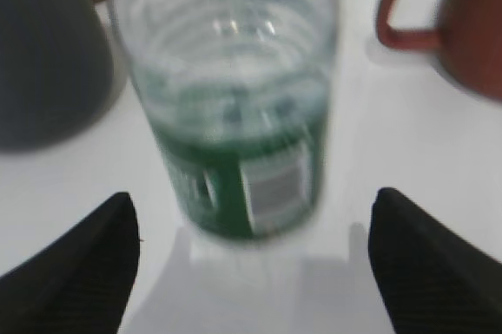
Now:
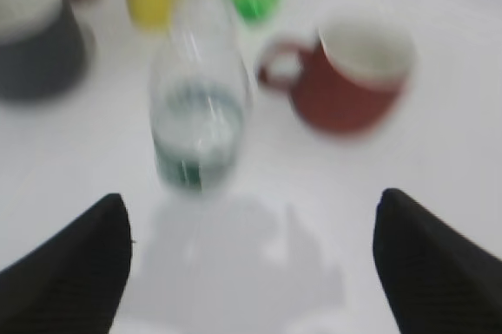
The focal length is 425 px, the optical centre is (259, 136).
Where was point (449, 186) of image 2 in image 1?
out of view
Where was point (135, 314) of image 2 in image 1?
out of view
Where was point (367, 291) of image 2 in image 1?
out of view
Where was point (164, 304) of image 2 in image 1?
out of view
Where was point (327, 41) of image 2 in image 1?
out of view
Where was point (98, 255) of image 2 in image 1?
on the gripper
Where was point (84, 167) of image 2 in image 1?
hidden
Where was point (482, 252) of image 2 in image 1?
on the gripper
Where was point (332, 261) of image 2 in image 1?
out of view
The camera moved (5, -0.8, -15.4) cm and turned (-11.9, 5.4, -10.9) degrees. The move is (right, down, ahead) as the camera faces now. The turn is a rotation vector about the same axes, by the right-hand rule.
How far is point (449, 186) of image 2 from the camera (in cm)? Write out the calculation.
In image 1: out of view, so can't triangulate
Depth ≈ 31.2 cm
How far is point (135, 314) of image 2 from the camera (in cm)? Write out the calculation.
In image 1: out of view, so can't triangulate
Depth ≈ 25.3 cm
